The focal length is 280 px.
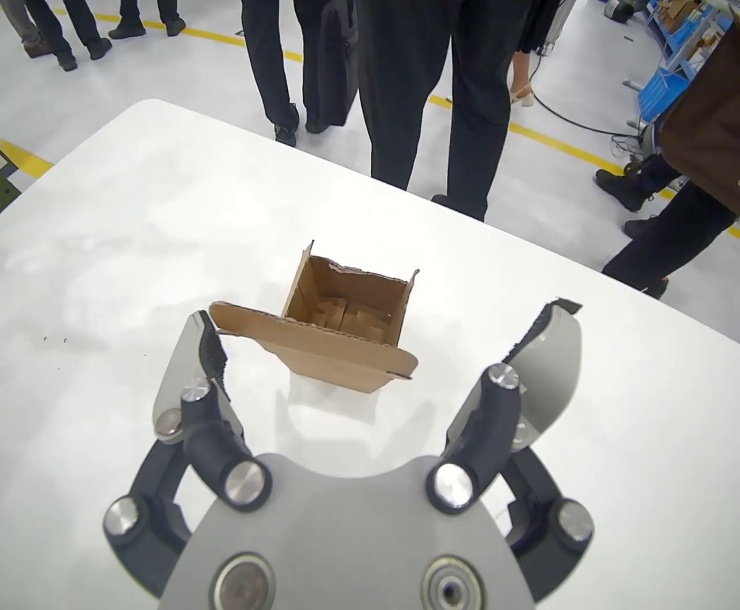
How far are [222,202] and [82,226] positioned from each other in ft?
0.54

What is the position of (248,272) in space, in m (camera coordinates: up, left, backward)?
(0.017, 0.128, -0.301)

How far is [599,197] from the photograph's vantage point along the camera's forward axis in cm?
134.6

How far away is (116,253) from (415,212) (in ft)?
1.16

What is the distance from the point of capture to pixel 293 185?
364 mm

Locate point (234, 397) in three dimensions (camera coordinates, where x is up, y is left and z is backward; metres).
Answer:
(-0.099, 0.119, -0.244)

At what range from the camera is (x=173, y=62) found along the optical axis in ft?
4.88

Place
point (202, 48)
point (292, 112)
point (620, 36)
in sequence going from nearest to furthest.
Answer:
1. point (292, 112)
2. point (202, 48)
3. point (620, 36)

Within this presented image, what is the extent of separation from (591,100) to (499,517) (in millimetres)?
2734

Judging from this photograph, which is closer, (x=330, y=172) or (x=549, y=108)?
(x=330, y=172)

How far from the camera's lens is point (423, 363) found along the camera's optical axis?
0.894 feet

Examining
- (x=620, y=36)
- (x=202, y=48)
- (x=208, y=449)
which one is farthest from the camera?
(x=620, y=36)

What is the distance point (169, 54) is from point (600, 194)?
2575 millimetres

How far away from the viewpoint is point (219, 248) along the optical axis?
311 mm

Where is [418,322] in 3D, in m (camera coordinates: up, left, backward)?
(-0.035, -0.056, -0.292)

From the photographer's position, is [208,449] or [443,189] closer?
[208,449]

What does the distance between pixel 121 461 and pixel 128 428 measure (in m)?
0.03

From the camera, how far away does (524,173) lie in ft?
4.51

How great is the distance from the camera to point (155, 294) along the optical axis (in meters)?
0.28

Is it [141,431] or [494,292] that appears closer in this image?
[141,431]

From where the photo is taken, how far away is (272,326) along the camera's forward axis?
126 millimetres

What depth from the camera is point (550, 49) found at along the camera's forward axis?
7.110 feet

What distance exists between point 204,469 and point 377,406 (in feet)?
0.68
